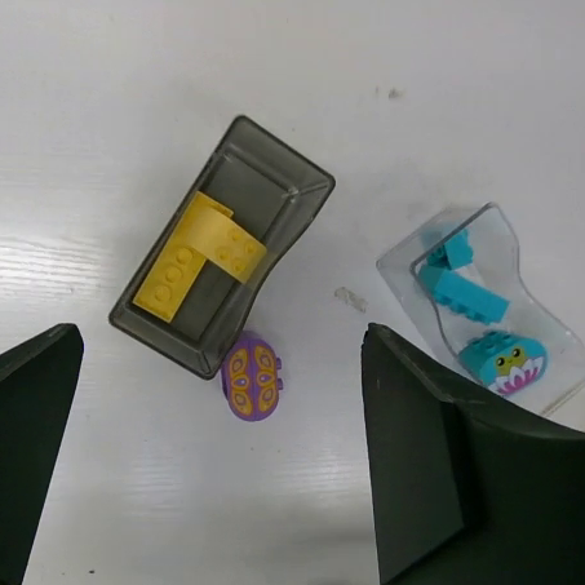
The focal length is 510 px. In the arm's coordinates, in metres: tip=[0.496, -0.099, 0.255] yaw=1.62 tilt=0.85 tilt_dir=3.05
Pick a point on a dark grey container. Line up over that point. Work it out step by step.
Dark grey container: at (274, 191)
Going straight down, the gripper lands at: (169, 289)
Offset right in the picture ≈ 0.083 m
Offset up in the picture ≈ 0.075 m
Picture right, in the arm's axes = (cos(yaw), sin(yaw)) = (cos(1.62), sin(1.62)) = (-0.049, 0.999)
Picture up, in the arm's axes = (-sin(yaw), cos(yaw)) = (-0.999, -0.049)
Move = offset right · picture right + offset up · picture up = 0.083 · (-0.049, 0.999) + 0.075 · (-0.999, -0.049) = (-0.079, 0.079) m
Goal = tip + move = (0.496, -0.099) + (-0.079, 0.079) = (0.417, -0.020) m
Length of the move = √((-0.079)² + 0.079²) = 0.112 m
Lined up already (within 0.02 m)? 0.112 ≥ 0.02, so no
